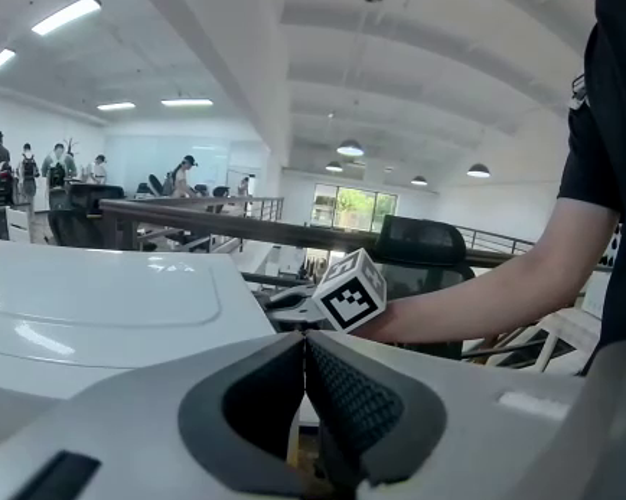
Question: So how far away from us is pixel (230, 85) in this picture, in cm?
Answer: Its depth is about 176.8 centimeters.

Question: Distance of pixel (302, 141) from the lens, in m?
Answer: It's roughly 5.097 meters from the lens.

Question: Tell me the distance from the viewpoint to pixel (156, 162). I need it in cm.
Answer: 431.7 centimeters or so.

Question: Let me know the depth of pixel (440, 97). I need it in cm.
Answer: Depth: 320.2 centimeters.

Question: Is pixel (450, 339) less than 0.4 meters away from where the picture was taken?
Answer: yes

